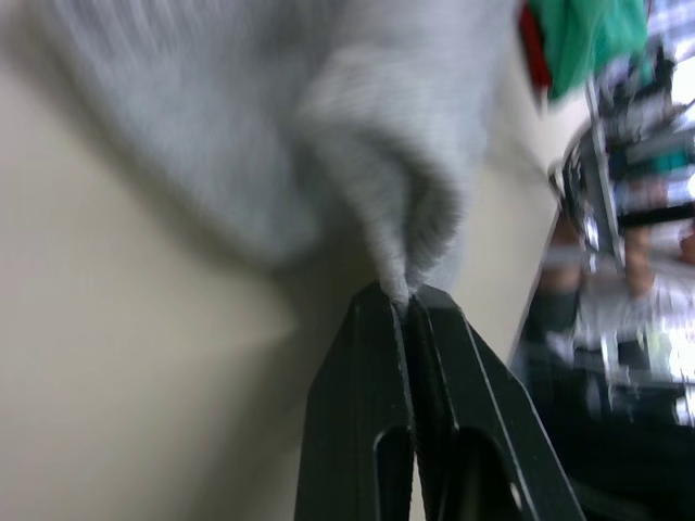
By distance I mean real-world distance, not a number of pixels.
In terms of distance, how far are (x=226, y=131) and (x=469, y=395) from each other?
57 millimetres

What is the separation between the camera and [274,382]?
84mm

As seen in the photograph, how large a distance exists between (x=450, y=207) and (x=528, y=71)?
269 mm

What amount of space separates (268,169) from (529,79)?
27.1 cm

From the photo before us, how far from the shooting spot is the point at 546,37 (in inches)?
11.97

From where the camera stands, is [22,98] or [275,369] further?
[275,369]

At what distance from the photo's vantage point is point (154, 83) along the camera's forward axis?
6.5 cm

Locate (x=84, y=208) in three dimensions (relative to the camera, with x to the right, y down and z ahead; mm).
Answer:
(-39, -7, 64)

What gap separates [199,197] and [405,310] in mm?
40

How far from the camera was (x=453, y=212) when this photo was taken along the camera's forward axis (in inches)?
2.83

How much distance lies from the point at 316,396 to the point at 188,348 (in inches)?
1.01

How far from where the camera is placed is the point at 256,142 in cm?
7.4

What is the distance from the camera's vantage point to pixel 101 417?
0.208 feet

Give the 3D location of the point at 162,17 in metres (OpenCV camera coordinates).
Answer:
(-0.028, -0.037, 0.065)

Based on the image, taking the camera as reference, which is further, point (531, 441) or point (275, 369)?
point (275, 369)

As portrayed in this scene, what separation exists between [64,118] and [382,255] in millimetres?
53

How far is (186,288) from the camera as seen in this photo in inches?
2.85

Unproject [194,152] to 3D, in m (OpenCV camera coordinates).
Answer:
(-0.024, -0.017, 0.069)

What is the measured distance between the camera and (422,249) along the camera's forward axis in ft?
0.254

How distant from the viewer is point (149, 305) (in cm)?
7.0
